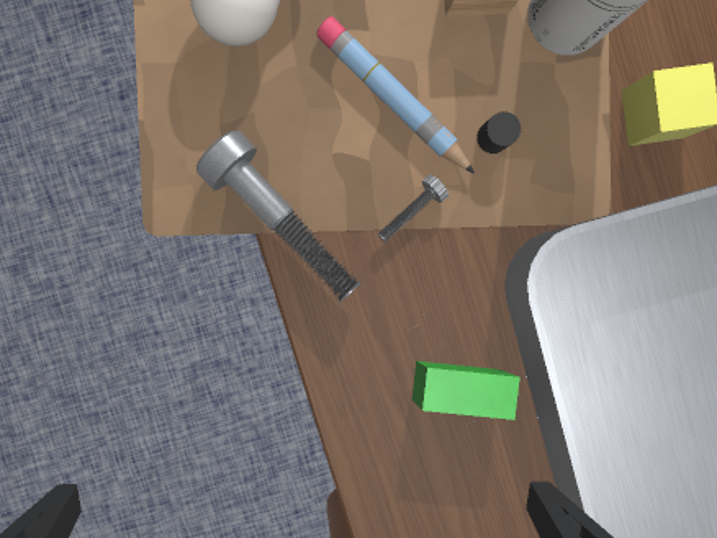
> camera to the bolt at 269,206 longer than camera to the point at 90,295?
no
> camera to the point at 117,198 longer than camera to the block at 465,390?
yes
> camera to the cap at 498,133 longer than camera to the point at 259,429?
no
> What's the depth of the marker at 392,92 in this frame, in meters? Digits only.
0.408
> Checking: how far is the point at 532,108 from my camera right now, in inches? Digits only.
17.0
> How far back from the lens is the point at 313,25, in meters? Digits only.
0.419
